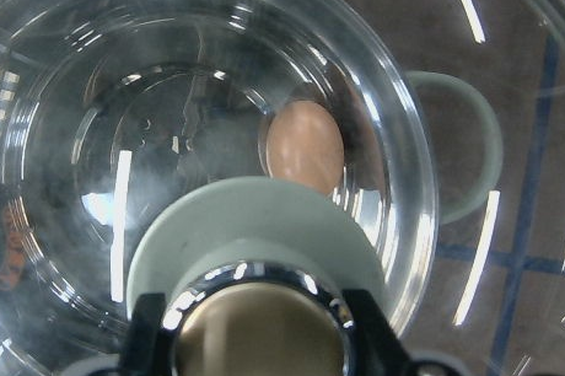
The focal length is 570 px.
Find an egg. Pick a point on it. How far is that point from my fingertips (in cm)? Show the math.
Where the fingertips would meet: at (252, 324), depth ≈ 16.0 cm
Egg: at (306, 151), depth ≈ 26.9 cm
Ahead = object depth - fingertip depth = 26.9 - 16.0 = 10.9 cm
Right of the fingertips ≈ 3.3 cm
Down from the fingertips ≈ -4.1 cm
Straight-line distance = √(ahead² + right² + down²) = √(10.9² + 3.3² + (-4.1)²) = 12.1 cm
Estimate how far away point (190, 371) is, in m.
0.127
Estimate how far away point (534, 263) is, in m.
0.383
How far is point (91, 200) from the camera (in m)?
0.231
